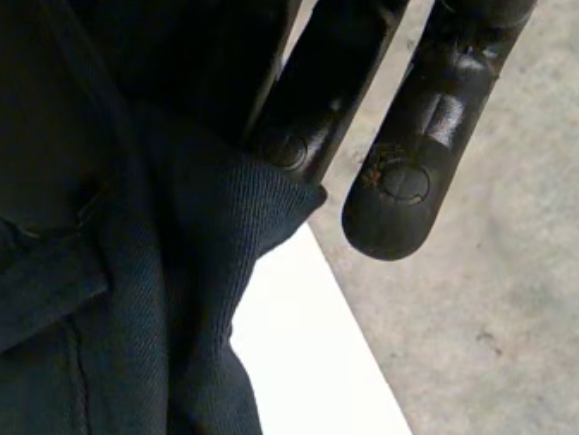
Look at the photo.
quick check: the surface at x=536, y=277 or the surface at x=275, y=318 closer to cam? Answer: the surface at x=275, y=318
How much distance separates the camera from the surface at x=327, y=392 (centimetres)? A rough figure will do. Answer: ~55 cm
Quick one: depth of the surface at x=507, y=415 (centimetres)? A rough figure will do. Answer: ~67 cm
In terms of distance to the camera, which is greater: the surface at x=334, y=391 or the surface at x=451, y=361? Answer: the surface at x=451, y=361
What's the distance from my viewpoint to the surface at x=373, y=104 (centimetres)? A rough figure will do. Answer: ~68 cm
Judging from the image, how far is the surface at x=334, y=391 from the surface at x=451, y=361 (centimetres)? A rough figure will do. Answer: ~16 cm
